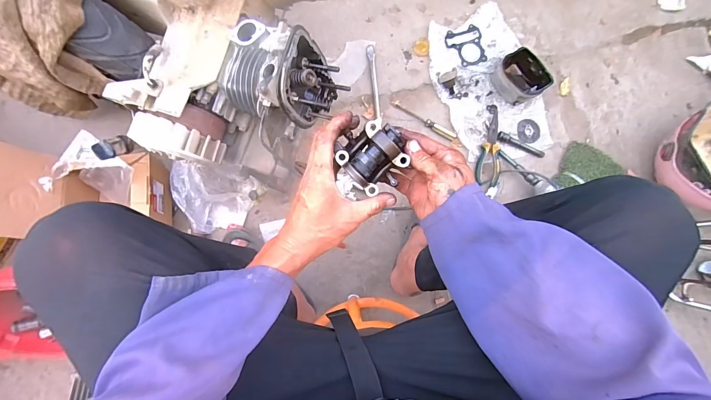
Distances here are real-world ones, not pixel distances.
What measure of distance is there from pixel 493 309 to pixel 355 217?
18.2 centimetres

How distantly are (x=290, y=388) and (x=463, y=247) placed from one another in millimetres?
265

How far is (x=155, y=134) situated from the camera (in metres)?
0.454

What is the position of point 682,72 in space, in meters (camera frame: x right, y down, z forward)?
(0.821, -0.319, 0.828)

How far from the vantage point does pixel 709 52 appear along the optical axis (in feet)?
2.732

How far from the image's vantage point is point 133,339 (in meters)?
0.316

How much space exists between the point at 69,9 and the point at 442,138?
693mm

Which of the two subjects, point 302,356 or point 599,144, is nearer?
point 302,356

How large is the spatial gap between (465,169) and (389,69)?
0.512m

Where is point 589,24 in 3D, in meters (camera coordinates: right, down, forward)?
(0.583, -0.439, 0.825)

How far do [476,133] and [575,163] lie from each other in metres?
0.244

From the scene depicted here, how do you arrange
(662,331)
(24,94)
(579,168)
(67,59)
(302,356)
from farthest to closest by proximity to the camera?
(579,168) → (24,94) → (67,59) → (302,356) → (662,331)

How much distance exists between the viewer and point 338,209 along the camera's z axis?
1.190ft

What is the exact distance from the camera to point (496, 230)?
33.5 centimetres

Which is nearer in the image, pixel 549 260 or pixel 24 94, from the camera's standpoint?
pixel 549 260

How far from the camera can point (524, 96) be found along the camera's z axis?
0.747 metres

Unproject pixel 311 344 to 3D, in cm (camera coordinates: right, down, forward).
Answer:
(-5.6, 18.3, 41.9)

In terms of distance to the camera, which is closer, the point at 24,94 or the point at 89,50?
the point at 89,50

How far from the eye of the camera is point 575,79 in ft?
2.715

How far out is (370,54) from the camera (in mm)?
780

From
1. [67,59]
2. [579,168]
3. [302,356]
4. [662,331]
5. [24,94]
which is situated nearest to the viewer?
[662,331]

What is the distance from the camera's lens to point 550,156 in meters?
0.807

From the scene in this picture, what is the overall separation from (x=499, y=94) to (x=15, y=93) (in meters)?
0.969
